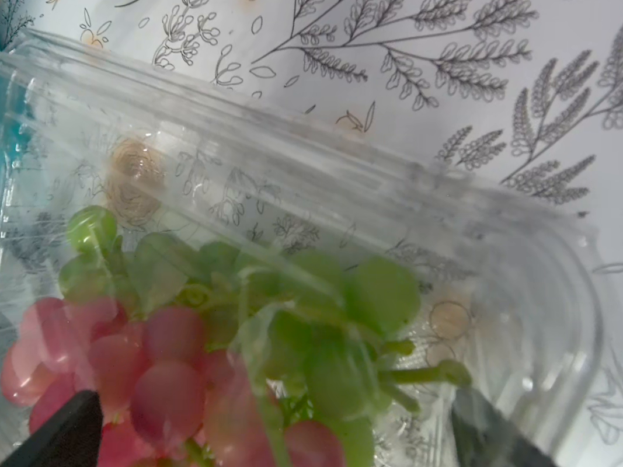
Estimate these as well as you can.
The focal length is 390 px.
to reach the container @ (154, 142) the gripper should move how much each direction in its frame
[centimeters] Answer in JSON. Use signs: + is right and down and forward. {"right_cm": -5.3, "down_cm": -2.6, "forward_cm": 10.2}
